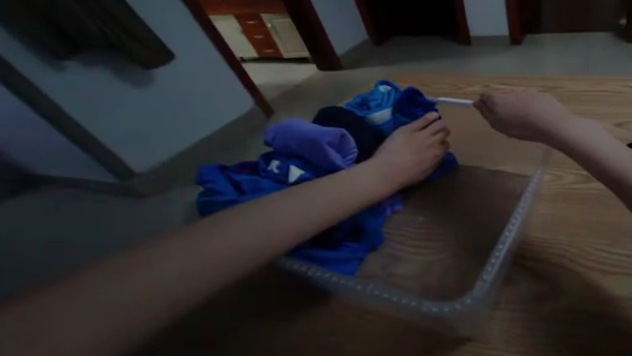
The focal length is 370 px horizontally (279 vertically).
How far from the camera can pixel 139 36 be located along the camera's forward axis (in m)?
1.795

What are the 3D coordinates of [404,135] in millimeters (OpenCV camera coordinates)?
(98, -62, 463)

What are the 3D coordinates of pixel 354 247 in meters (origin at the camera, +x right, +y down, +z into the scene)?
(0.042, 0.094, 0.449)

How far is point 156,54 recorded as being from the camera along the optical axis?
190.5 centimetres

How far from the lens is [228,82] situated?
235.8cm

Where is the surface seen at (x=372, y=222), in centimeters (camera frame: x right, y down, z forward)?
(6.5, 7.0, 48.5)

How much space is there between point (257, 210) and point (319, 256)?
0.115 metres

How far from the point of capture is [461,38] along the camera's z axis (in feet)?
8.376

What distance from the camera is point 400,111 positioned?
474 millimetres

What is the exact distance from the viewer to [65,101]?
6.329 feet

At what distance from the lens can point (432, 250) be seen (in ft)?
1.489

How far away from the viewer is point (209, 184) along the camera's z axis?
42.4cm

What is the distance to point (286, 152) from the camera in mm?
439
